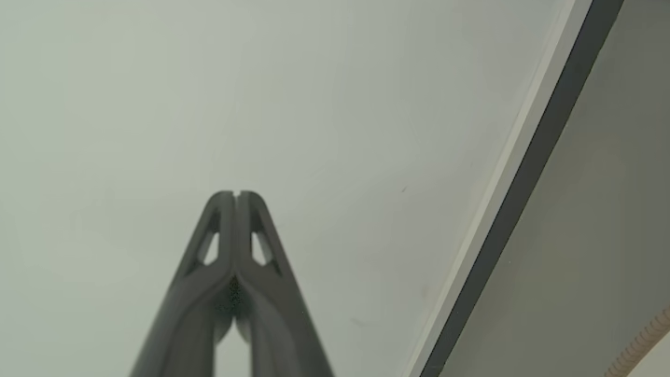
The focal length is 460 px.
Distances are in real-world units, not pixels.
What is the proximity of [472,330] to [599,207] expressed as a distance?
333mm

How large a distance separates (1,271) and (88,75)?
13.61 inches

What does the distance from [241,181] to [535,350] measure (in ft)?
1.635

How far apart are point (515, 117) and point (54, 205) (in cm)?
64.1

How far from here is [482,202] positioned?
28.90 inches

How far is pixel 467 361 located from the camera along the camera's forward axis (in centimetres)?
87.4

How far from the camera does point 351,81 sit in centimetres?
57.8

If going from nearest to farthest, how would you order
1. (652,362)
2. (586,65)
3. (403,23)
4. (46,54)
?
(652,362), (46,54), (403,23), (586,65)

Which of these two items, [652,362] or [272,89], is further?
[272,89]

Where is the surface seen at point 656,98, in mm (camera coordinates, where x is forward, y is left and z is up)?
(573, -356, 102)

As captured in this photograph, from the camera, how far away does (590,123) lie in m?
0.657

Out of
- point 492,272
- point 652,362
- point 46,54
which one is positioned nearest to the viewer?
point 652,362

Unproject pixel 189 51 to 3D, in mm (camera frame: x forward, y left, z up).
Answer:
(506, 169, 161)

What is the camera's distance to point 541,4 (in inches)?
23.26

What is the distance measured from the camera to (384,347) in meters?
0.867

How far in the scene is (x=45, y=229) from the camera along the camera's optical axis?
575mm

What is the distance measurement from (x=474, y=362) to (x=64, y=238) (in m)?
0.717

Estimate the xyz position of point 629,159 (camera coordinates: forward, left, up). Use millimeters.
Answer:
(602, -342, 35)

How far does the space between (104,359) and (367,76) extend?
25.04 inches

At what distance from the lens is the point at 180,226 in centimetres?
62.4

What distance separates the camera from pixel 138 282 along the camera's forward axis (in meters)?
0.662

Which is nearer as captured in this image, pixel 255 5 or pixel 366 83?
pixel 255 5

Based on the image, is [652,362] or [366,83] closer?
[652,362]
